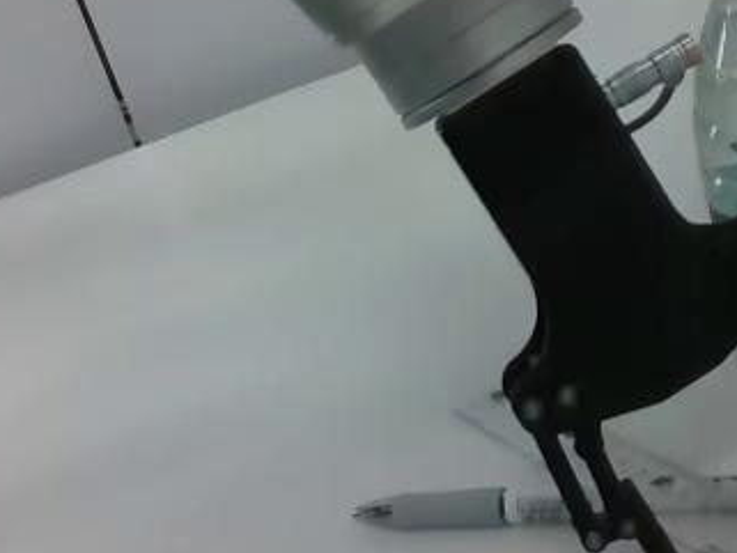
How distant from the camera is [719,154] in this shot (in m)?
0.428

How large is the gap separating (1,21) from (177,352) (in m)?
0.336

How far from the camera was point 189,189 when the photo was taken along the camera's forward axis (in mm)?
817

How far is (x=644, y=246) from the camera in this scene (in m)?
0.358

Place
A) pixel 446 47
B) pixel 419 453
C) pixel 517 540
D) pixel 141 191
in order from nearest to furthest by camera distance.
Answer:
pixel 446 47 → pixel 517 540 → pixel 419 453 → pixel 141 191

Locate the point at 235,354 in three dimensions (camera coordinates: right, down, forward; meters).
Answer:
(-0.059, 0.034, 0.627)

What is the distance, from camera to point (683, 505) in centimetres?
44.3

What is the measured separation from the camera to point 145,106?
0.937 meters

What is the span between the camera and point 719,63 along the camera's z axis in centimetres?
42.1

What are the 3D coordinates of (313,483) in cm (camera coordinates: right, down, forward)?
(-2.0, 7.6, 52.3)

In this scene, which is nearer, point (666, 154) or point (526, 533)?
point (526, 533)

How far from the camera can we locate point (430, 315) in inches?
23.96

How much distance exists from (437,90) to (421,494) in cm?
18.0

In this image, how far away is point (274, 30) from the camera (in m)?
0.935

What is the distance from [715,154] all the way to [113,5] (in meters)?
0.564

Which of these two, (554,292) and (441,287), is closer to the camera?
(554,292)

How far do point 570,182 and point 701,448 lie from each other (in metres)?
0.159

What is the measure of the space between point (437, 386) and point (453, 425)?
0.031m

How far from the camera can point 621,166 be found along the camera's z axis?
0.353 meters

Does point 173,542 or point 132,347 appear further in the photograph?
point 132,347

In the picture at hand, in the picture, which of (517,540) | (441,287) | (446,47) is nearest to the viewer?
(446,47)

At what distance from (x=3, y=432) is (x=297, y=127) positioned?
308mm

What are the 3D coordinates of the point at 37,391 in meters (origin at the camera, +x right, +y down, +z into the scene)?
(-0.149, 0.051, 0.649)
